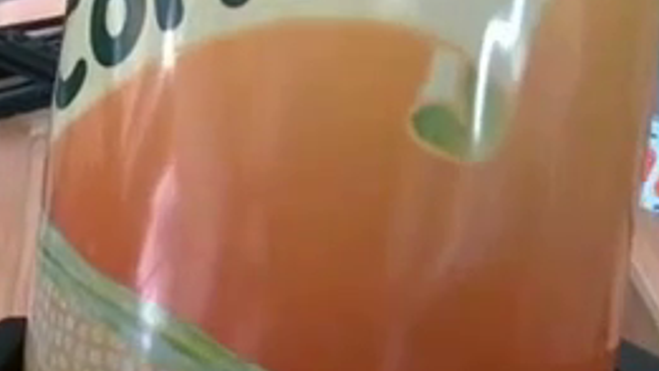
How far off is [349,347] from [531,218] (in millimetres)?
19

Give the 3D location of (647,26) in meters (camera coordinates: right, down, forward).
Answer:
(0.028, -0.014, 0.081)

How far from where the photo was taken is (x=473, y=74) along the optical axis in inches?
2.79

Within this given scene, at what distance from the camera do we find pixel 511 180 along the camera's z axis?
0.238 ft

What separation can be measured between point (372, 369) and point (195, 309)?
0.02 metres

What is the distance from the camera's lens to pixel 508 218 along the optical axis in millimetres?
73

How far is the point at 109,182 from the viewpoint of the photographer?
7.4 centimetres

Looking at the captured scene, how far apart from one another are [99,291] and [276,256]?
0.057 feet

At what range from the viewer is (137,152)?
2.85 inches

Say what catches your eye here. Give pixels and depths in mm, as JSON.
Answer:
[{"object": "corn can", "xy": [342, 238], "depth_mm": 69}]

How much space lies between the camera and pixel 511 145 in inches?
2.85

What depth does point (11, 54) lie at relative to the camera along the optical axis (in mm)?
592

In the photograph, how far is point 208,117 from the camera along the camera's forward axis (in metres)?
0.07

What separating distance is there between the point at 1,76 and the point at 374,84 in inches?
24.93

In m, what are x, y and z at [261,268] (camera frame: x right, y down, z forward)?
(-0.006, 0.007, 0.069)
